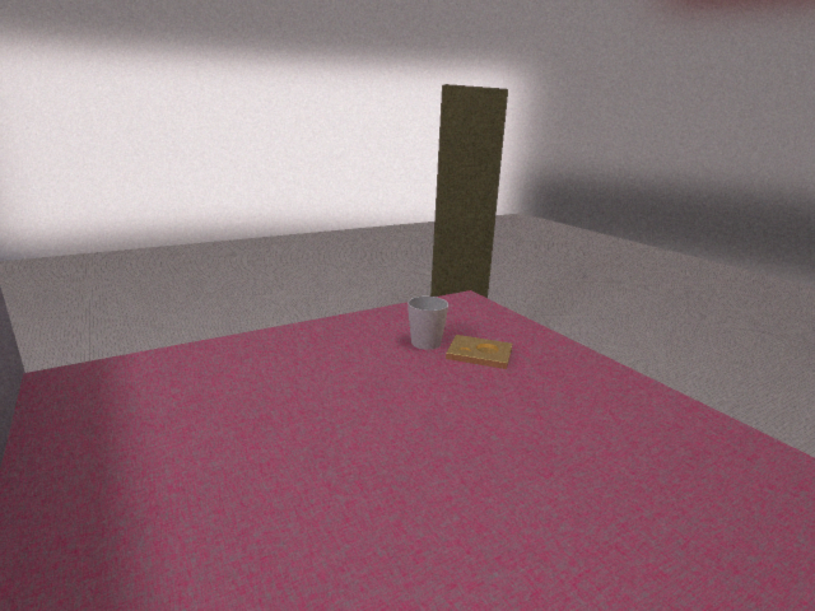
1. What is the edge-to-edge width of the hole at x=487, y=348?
1.4 inches.
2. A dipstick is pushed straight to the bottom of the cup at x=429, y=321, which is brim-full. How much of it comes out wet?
2.6 inches.
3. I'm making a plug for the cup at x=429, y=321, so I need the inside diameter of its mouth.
2.5 inches.
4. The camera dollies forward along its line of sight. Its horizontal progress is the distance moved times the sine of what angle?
69 degrees.
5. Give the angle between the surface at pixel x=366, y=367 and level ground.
0 degrees.
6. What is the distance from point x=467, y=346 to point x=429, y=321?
3.0 inches.
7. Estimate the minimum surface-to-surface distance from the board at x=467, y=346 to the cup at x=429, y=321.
0.7 inches.
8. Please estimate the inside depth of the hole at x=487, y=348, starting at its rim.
0.3 inches.
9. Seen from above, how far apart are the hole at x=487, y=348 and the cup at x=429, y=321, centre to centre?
4.0 inches.
